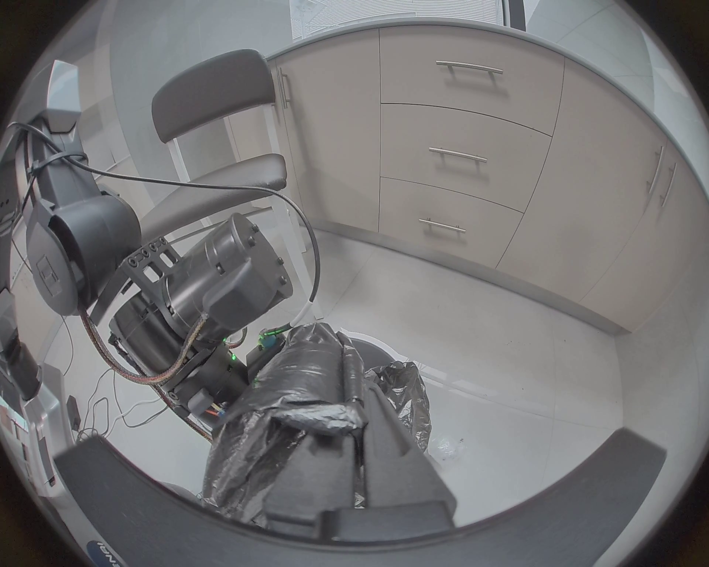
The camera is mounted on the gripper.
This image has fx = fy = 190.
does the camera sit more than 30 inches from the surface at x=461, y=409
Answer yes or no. No.
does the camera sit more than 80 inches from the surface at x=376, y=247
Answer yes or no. No.
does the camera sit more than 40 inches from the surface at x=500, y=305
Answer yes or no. No.
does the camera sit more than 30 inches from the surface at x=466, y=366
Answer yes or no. No.
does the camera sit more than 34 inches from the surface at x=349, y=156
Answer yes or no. No.
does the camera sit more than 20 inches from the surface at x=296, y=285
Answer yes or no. Yes.
